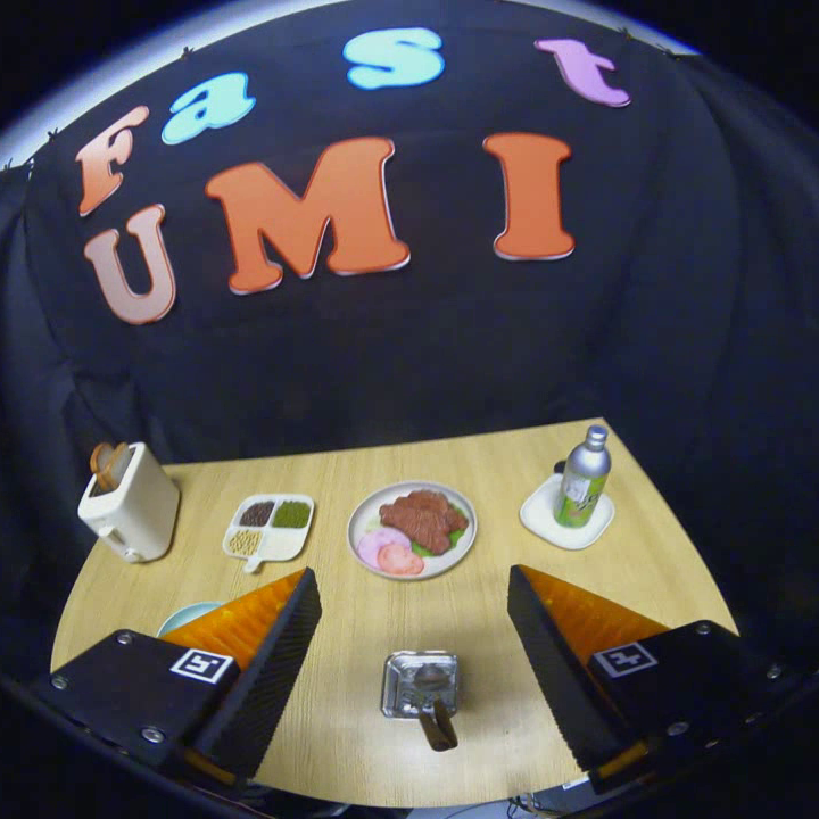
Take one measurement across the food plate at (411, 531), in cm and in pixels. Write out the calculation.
Real span ≈ 20.5 cm
Edges: (347, 530), (477, 530)
Span in pixels = 477 − 347 = 130 px
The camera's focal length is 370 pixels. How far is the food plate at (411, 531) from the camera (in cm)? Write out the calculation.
Distance from the camera = focal length × real span ÷ span in pixels = 370 × 20.5 ÷ 130 = 58.3 cm
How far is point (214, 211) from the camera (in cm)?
52.1
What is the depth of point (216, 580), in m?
0.503
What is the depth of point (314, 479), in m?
0.724
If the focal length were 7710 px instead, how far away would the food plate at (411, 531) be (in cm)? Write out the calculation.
Distance from the camera = focal length × real span ÷ span in pixels = 7710 × 20.5 ÷ 130 = 1215.8 cm
